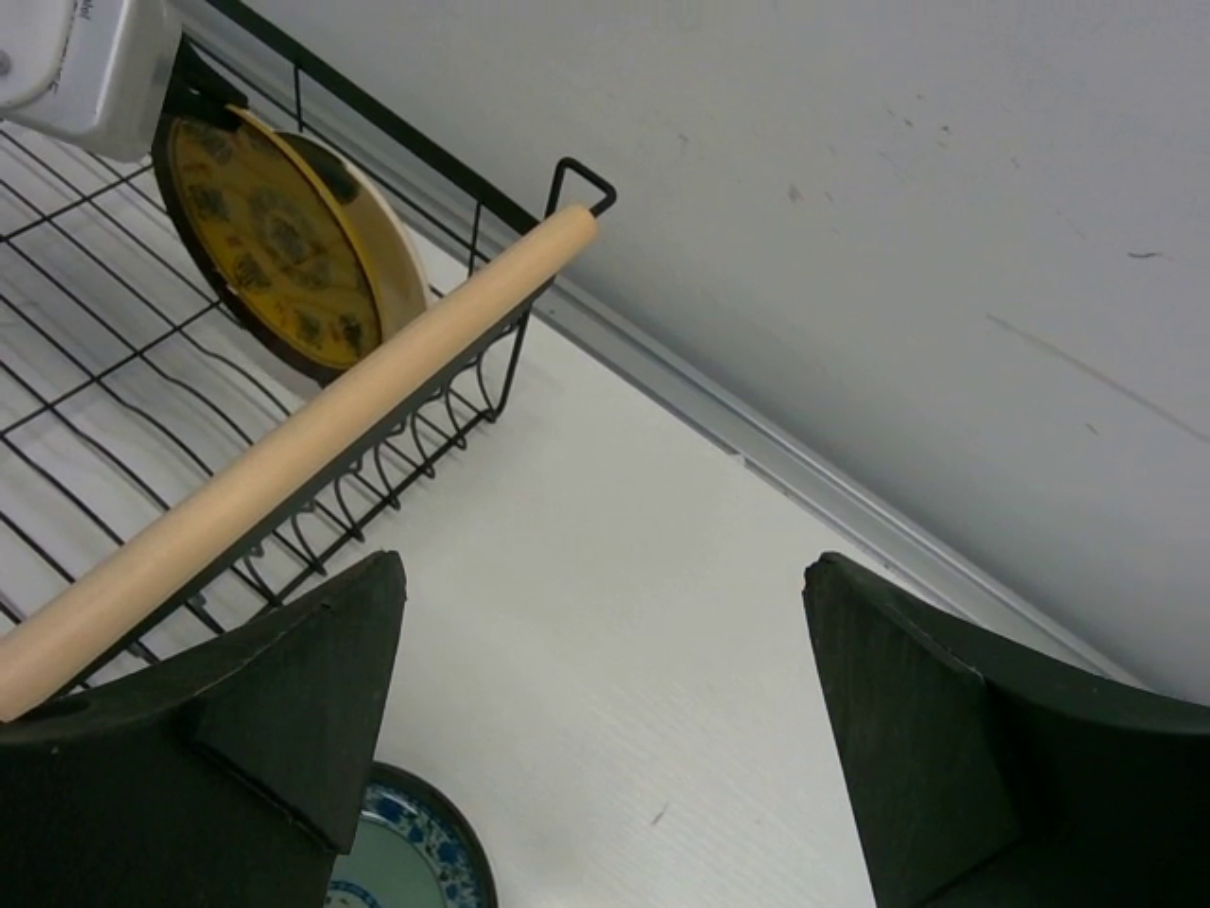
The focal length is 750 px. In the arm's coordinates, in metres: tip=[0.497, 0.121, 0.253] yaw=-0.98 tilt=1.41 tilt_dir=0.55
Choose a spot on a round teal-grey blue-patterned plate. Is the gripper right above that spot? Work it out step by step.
Round teal-grey blue-patterned plate: pixel (418, 855)
Going straight down, the gripper lands at: (499, 782)
Gap right in the image ≈ -0.036 m
Gap up in the image ≈ -0.034 m
Image right, in the arm's axes = (cos(yaw), sin(yaw)) = (cos(-0.98), sin(-0.98)) = (0.557, -0.830)
Image up, in the arm's axes = (-sin(yaw), cos(yaw)) = (0.830, 0.557)
Move = gap right * image right + gap up * image up = -0.036 * (0.557, -0.830) + (-0.034) * (0.830, 0.557) = (-0.048, 0.011) m
Target = tip + move = (0.497, 0.121) + (-0.048, 0.011) = (0.449, 0.132) m
Distance to move = sqrt((-0.048)^2 + 0.011^2) = 0.049 m
Lined up (within 0.02 m)? 0.049 >= 0.02, so no
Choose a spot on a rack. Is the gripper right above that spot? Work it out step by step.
Rack: pixel (137, 388)
Going straight down, the gripper lands at: (499, 782)
Gap right in the image ≈ -0.226 m
Gap up in the image ≈ 0.207 m
Image right, in the arm's axes = (cos(yaw), sin(yaw)) = (cos(-0.98), sin(-0.98)) = (0.557, -0.830)
Image up, in the arm's axes = (-sin(yaw), cos(yaw)) = (0.830, 0.557)
Move = gap right * image right + gap up * image up = -0.226 * (0.557, -0.830) + 0.207 * (0.830, 0.557) = (0.046, 0.303) m
Target = tip + move = (0.497, 0.121) + (0.046, 0.303) = (0.543, 0.424) m
Distance to move = sqrt(0.046^2 + 0.303^2) = 0.306 m
Lined up (within 0.02 m)? 0.306 >= 0.02, so no
